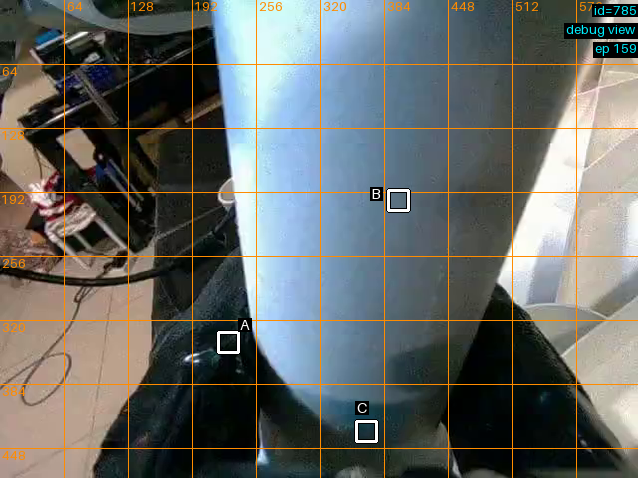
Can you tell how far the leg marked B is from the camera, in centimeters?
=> 5 centimeters
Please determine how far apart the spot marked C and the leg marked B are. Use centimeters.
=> 5 centimeters
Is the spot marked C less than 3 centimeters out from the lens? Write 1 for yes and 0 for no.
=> 0
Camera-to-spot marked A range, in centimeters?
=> 7 centimeters
